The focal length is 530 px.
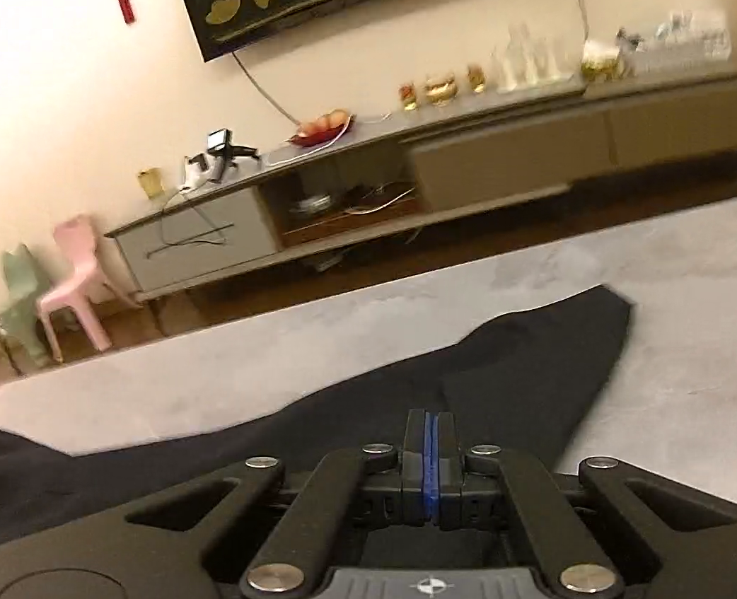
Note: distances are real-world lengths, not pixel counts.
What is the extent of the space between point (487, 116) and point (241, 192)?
0.756 metres

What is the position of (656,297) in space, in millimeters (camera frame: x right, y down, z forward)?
(214, -2, 353)

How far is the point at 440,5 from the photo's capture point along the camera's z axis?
148.4 centimetres

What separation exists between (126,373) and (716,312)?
49.6 cm

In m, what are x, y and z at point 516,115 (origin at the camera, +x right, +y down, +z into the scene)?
(0.393, -0.503, 1.337)

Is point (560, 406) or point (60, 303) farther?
point (60, 303)

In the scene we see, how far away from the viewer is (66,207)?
6.706 feet

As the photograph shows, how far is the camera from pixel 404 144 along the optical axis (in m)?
1.443

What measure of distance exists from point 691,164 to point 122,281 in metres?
2.127

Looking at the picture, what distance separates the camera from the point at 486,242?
1.484 meters

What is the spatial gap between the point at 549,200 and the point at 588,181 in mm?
198

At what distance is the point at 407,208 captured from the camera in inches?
61.58

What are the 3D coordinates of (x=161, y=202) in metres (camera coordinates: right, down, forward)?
(-0.717, -0.328, 1.703)

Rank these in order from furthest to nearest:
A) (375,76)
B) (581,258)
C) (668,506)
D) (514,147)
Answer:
(375,76)
(514,147)
(581,258)
(668,506)

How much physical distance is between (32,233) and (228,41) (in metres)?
1.380

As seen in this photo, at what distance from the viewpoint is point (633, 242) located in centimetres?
42.5

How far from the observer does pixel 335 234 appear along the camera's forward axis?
1.624 m

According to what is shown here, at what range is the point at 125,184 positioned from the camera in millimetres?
1960

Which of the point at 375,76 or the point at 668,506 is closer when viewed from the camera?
the point at 668,506

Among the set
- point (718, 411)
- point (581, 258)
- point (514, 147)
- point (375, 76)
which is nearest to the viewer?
point (718, 411)

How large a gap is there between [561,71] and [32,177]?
2181 millimetres

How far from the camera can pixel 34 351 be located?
1.776 m

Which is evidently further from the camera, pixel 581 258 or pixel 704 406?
pixel 581 258
